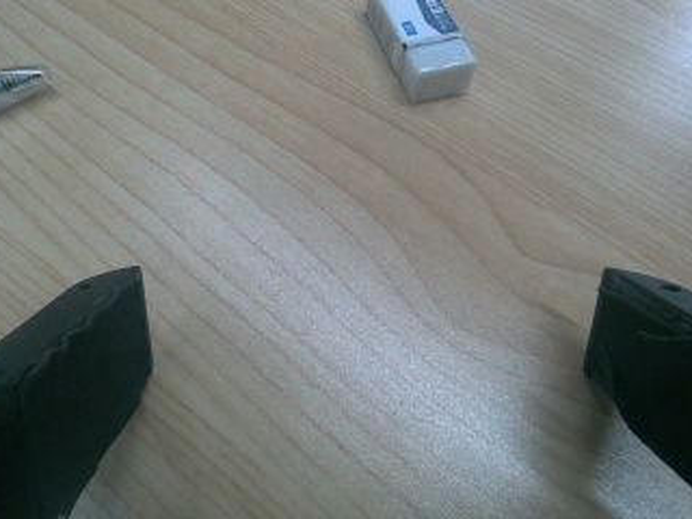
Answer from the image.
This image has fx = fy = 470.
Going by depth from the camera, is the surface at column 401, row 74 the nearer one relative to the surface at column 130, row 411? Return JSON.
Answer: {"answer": false}
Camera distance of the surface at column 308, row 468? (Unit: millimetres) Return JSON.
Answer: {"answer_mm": 89}
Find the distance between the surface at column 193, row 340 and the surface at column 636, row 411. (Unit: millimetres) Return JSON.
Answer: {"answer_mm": 83}
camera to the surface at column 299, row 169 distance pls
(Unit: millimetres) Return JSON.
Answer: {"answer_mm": 121}
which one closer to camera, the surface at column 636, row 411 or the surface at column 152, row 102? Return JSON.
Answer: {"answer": "surface at column 636, row 411"}
